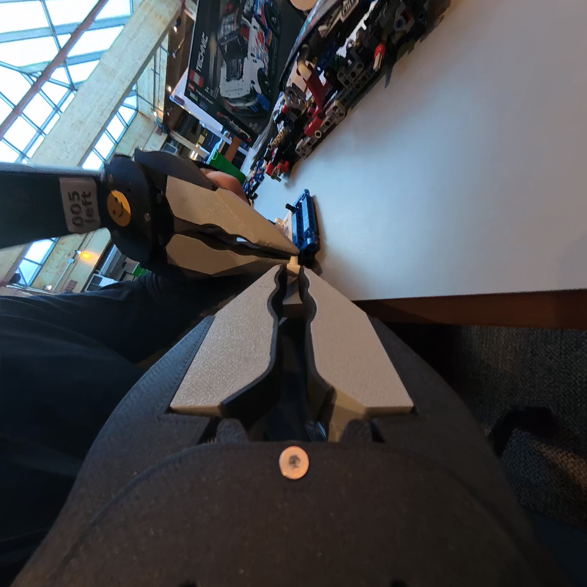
What's the camera's distance to the white table at (444, 190)?
A. 110 millimetres B. 259 millimetres C. 169 millimetres
Answer: A.
the partly built lego car at (333, 79) or the spot at pixel (559, 287) nearer to camera
A. the spot at pixel (559, 287) B. the partly built lego car at (333, 79)
Answer: A.
Estimate the real-world distance between the white table at (444, 190) and the partly built lego car at (333, 79).
A. 118 millimetres B. 222 millimetres C. 415 millimetres
Answer: B.
